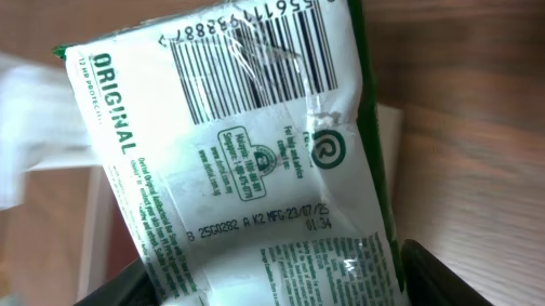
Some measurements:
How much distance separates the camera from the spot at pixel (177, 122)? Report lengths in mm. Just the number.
63
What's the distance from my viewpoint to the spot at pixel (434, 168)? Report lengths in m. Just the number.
0.185
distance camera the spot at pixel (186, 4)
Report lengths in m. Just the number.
0.357
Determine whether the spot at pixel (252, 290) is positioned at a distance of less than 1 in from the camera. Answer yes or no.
No.
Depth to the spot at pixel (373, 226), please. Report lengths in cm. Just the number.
6.6
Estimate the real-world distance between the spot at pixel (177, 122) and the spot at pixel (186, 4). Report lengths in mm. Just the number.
336
